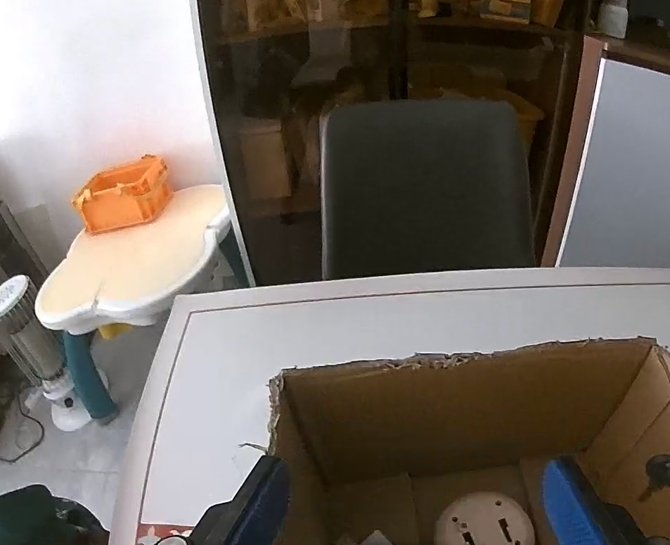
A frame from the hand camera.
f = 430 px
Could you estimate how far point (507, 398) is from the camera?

0.232 m.

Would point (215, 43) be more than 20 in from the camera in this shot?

Yes.

